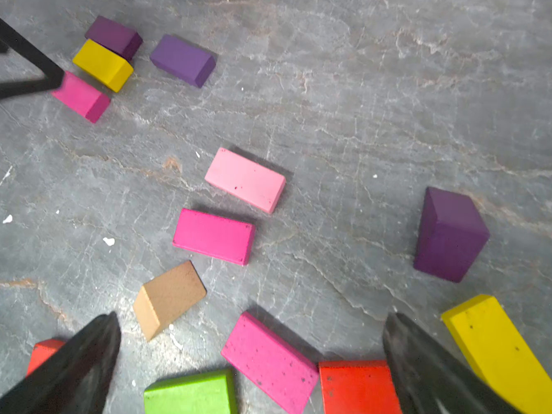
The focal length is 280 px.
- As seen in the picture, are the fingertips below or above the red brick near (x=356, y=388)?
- In the picture, the fingertips are above the red brick near (x=356, y=388).
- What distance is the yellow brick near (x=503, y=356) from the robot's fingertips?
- It measures 6.6 inches.
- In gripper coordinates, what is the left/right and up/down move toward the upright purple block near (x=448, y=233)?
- Shift 4.8 inches right and 0.9 inches down.
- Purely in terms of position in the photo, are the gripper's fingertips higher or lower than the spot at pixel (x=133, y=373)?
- The gripper's fingertips are higher in the photo.
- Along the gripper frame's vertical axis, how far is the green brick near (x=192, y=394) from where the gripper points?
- It's 4.7 inches down in the gripper's frame.
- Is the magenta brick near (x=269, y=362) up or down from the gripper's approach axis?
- Move down.
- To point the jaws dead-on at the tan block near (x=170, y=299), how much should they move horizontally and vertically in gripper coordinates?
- Move the gripper 2.3 inches left and 3.1 inches down.
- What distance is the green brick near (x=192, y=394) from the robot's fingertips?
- It measures 5.2 inches.
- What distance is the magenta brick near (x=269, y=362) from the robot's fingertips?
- It measures 4.3 inches.
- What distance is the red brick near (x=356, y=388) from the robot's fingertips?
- It measures 4.8 inches.
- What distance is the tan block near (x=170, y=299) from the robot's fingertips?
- It measures 4.9 inches.
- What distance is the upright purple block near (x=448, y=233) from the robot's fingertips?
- It measures 5.8 inches.
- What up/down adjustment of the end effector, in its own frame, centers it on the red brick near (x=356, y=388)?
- The TCP, moving up or down in the tool frame to center on the red brick near (x=356, y=388), needs to go 3.9 inches down.
